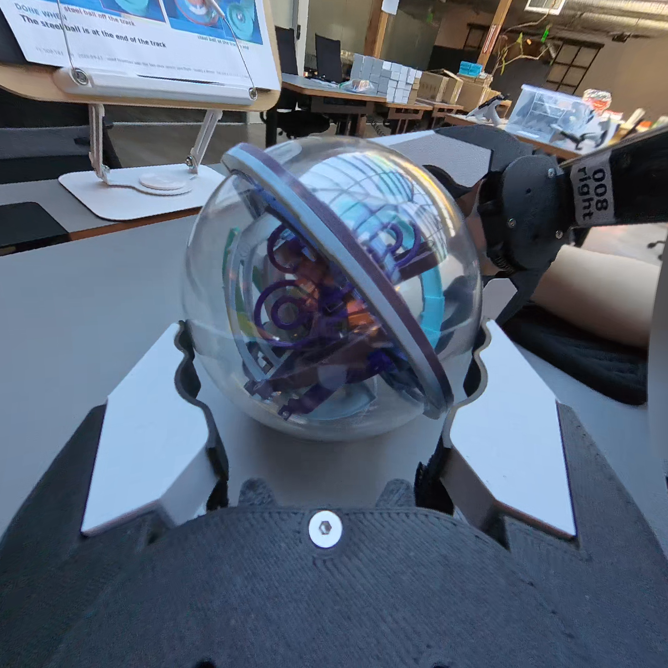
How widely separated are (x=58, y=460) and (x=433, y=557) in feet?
0.278

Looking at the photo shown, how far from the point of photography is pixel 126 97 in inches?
11.29

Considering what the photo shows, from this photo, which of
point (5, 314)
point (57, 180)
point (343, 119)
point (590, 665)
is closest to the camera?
point (590, 665)

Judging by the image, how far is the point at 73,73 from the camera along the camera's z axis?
0.249m

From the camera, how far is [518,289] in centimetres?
20.1

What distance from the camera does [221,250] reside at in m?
0.111

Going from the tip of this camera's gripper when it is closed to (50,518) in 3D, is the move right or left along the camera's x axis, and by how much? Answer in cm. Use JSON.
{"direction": "left", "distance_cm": 5.6}

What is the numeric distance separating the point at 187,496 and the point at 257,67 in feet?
1.666

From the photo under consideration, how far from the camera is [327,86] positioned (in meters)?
2.223

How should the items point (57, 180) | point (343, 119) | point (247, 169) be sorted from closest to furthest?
point (247, 169) → point (57, 180) → point (343, 119)

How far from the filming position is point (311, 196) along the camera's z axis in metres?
0.095

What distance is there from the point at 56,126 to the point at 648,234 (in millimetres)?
5840

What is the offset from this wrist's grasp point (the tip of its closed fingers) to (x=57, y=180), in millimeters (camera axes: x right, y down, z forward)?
(-390, -203, 244)

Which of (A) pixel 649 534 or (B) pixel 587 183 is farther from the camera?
(B) pixel 587 183

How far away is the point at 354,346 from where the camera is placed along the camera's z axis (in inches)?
3.94

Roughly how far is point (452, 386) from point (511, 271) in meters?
0.113

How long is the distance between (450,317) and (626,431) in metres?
0.294

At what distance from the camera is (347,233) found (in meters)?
0.087

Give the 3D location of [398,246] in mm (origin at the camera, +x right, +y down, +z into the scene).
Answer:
(23, -32, 102)

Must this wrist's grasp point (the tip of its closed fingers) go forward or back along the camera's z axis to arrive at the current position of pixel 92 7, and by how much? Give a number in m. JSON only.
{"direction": "forward", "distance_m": 0.103}

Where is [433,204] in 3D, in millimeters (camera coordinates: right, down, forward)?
(40, -52, 113)

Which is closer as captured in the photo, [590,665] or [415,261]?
[590,665]

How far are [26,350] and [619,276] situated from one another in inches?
21.53

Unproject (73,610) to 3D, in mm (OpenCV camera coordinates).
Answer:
(-41, 44, 45)

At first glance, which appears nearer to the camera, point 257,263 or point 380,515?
point 380,515

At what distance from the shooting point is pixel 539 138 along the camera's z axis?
1317 millimetres

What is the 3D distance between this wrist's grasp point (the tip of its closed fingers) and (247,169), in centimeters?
7.5
